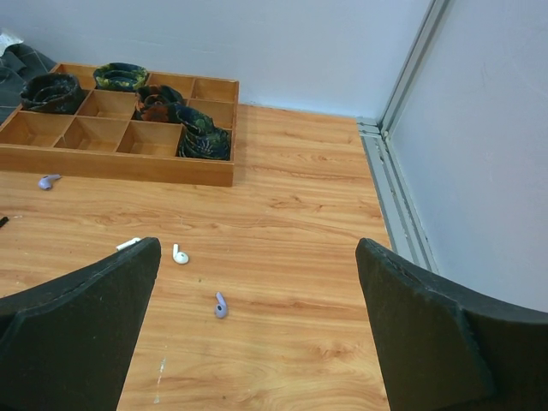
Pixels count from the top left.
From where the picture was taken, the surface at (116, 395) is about 11 cm away.
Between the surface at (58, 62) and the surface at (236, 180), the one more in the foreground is the surface at (236, 180).
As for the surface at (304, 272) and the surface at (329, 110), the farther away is the surface at (329, 110).
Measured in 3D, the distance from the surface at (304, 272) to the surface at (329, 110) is 44 cm.
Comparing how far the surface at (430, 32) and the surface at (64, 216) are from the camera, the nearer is the surface at (64, 216).
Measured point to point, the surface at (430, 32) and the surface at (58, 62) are 73 cm apart.
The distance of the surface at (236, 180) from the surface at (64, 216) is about 25 cm.
